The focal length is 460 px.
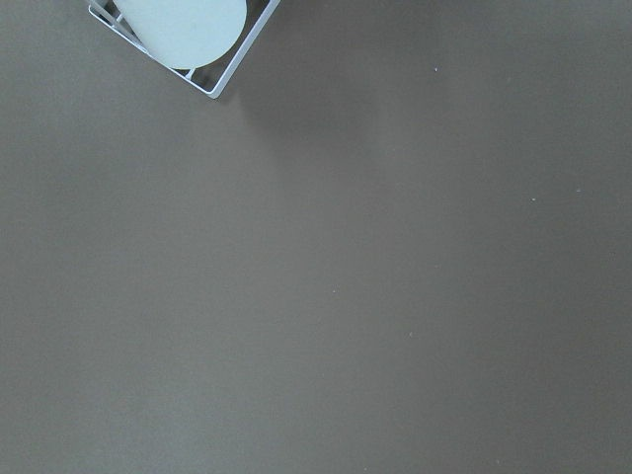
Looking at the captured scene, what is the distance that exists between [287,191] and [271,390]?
0.568 feet

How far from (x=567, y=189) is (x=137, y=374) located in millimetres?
399

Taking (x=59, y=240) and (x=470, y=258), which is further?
(x=59, y=240)

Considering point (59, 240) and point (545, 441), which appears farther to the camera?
point (59, 240)

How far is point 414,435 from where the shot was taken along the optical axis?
0.391m

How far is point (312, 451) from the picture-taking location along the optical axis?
39.7cm

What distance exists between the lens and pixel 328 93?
38.7cm

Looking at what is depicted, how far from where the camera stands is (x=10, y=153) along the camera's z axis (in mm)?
409

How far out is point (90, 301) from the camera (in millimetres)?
408

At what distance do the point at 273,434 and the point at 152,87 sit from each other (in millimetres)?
319

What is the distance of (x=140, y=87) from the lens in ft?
1.309

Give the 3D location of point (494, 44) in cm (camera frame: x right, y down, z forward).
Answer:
(14.6, -16.0, 37.6)

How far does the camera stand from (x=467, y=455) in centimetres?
38.8

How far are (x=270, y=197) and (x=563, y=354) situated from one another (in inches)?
10.93

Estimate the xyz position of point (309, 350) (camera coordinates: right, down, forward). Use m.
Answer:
(-0.006, 0.095, 0.395)

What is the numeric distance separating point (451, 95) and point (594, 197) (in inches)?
5.66

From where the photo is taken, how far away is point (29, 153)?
40.8 centimetres

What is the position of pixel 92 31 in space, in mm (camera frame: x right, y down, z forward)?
(-196, -183, 401)

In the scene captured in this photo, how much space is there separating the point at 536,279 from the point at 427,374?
0.395ft

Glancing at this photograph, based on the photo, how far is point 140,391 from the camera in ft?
1.334
